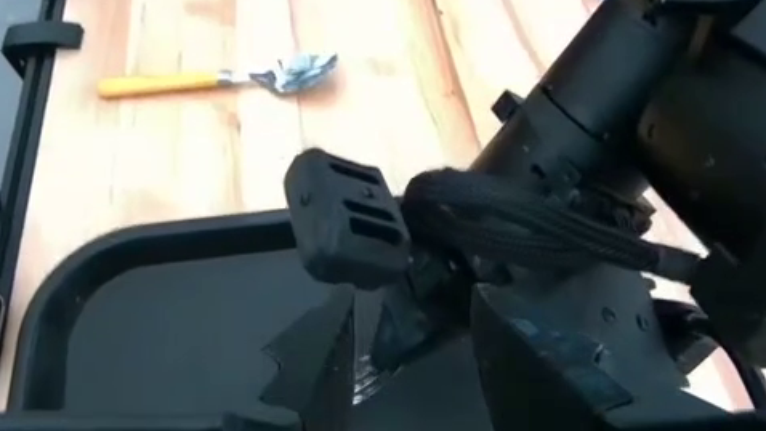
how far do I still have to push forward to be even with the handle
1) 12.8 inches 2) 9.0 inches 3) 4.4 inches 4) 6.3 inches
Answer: 1
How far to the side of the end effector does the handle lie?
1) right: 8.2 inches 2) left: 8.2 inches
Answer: 2
